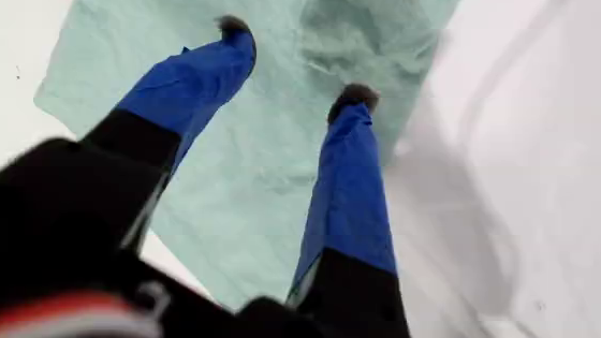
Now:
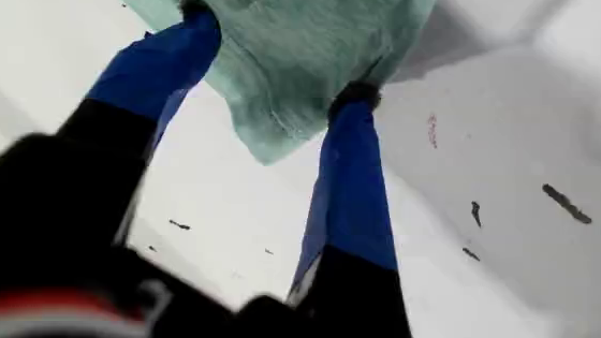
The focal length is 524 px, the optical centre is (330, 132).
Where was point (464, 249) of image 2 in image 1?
hidden
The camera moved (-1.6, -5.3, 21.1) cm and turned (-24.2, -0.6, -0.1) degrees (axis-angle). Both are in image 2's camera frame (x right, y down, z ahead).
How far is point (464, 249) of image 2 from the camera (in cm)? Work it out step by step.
In image 1: hidden, so can't triangulate
Estimated depth: about 14.9 cm
